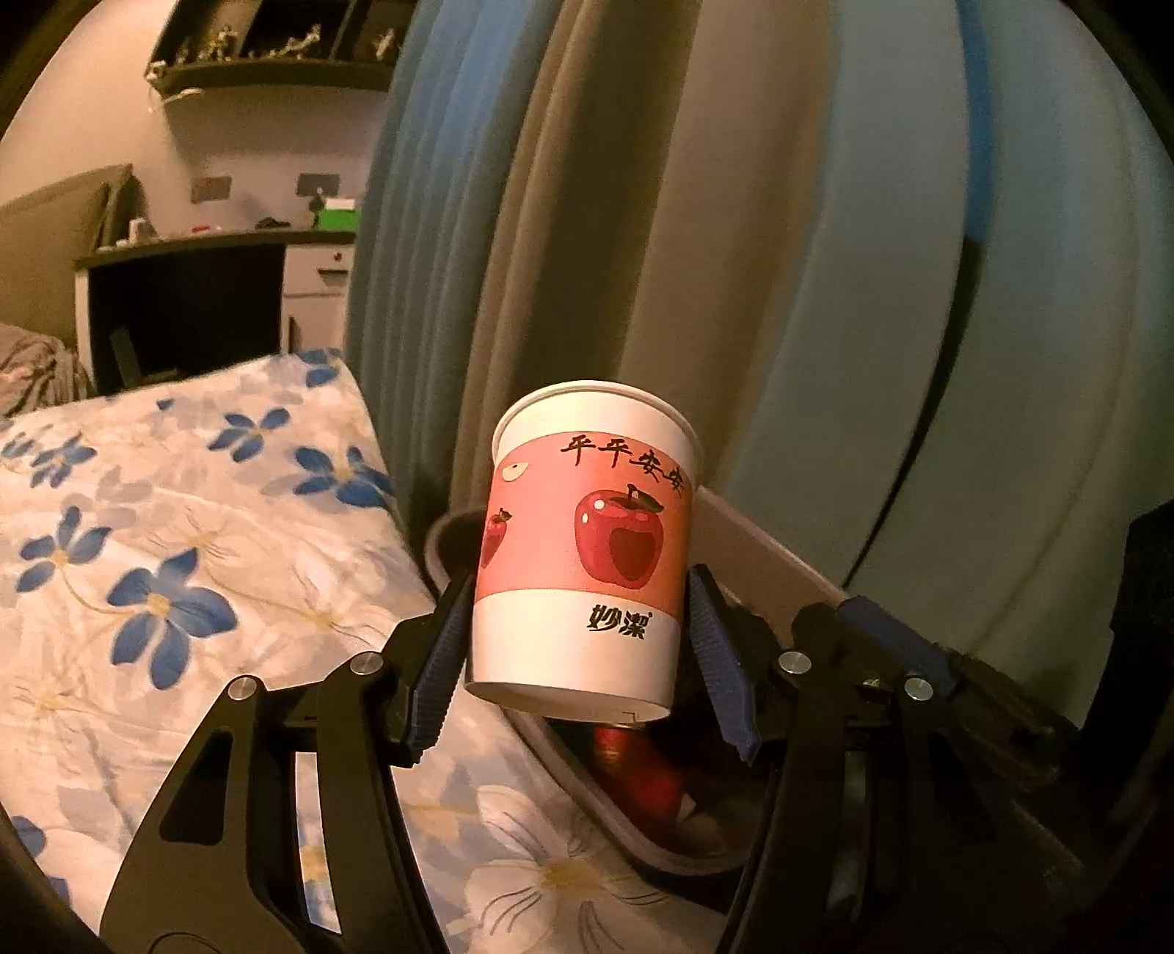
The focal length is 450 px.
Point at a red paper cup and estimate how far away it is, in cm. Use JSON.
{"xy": [585, 544], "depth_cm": 9.5}
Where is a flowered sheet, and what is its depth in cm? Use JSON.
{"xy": [202, 531], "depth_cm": 22.2}
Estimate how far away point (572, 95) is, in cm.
27.6
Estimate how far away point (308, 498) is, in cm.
28.8
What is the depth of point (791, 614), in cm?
29.9
